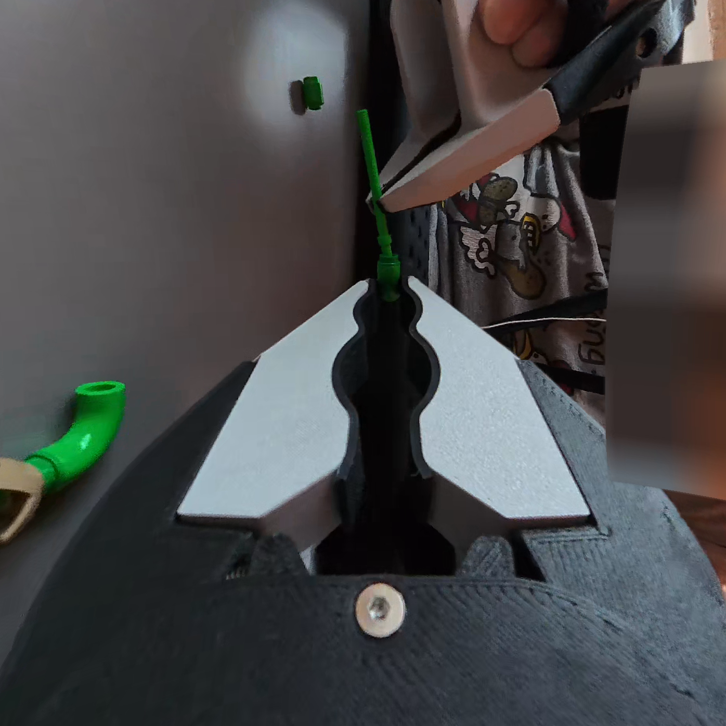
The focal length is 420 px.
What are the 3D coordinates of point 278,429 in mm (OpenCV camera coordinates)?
(-15, 11, 82)

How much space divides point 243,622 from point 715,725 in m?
0.05

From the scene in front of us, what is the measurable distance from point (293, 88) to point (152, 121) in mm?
79

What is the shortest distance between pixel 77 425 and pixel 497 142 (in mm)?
132

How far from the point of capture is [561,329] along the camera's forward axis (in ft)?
1.09

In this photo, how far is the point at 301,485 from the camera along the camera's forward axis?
72 mm

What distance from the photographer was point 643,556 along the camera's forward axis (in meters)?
0.06

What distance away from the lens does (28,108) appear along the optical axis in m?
0.08

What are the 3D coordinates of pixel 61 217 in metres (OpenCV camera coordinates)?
(-0.058, -0.029, 0.084)

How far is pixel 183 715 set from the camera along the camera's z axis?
0.05m

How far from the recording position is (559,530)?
64mm

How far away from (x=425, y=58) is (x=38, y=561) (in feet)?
0.57

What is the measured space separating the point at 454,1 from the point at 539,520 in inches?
5.39

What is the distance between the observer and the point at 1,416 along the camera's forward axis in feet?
0.26

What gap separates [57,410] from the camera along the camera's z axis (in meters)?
0.09

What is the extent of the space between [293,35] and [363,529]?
0.22 m

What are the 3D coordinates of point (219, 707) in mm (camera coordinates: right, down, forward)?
(-14, 34, 49)

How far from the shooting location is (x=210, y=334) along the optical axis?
0.403 feet
